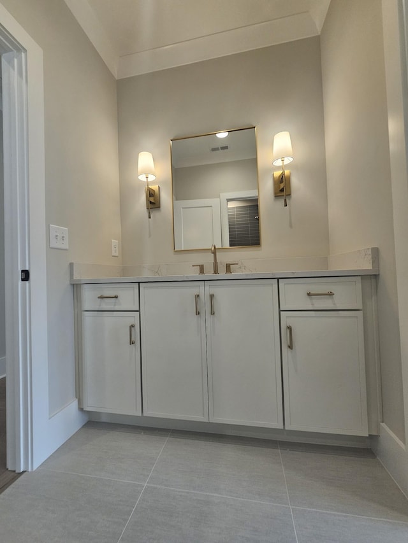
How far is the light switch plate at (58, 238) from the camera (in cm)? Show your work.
Edge pixels: (58, 225), (58, 249)
Actual size ≈ 13.2 cm
Size in the image = 249 − 225 = 24 px
Focal length ≈ 250 px
Depth = focal length × actual size ÷ size in the image = 250 × 13.2 ÷ 24 = 137.5 cm
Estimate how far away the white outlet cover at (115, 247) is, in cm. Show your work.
Edge pixels: (115, 239), (115, 257)
Actual size ≈ 13.9 cm
Size in the image = 257 − 239 = 18 px
Depth = focal length × actual size ÷ size in the image = 250 × 13.9 ÷ 18 = 193.1 cm
